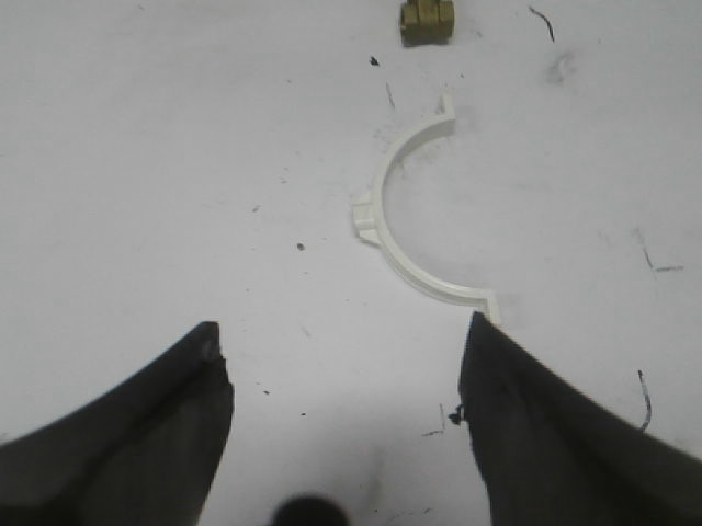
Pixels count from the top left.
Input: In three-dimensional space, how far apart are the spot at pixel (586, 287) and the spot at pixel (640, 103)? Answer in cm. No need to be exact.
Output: 14
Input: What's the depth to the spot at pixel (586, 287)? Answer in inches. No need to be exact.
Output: 13
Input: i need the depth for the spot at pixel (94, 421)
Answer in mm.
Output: 77
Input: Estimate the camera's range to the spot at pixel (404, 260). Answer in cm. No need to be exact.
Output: 32
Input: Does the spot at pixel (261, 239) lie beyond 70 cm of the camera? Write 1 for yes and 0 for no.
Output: 0
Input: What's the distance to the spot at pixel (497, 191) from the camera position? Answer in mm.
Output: 339
